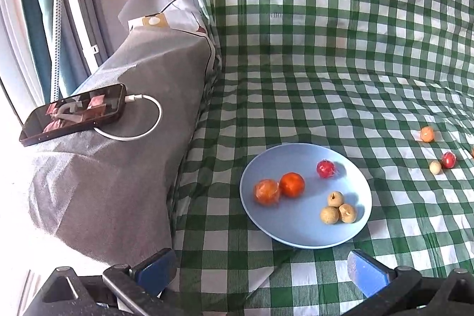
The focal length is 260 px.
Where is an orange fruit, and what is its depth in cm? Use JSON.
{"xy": [291, 183], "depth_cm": 38.1}
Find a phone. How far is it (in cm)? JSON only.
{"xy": [97, 107], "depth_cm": 26.7}
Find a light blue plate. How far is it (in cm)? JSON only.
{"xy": [293, 222], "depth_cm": 36.7}
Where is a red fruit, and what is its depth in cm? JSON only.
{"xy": [327, 168], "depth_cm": 40.9}
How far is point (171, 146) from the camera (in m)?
0.349
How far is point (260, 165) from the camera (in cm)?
41.6
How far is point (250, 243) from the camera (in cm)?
34.8
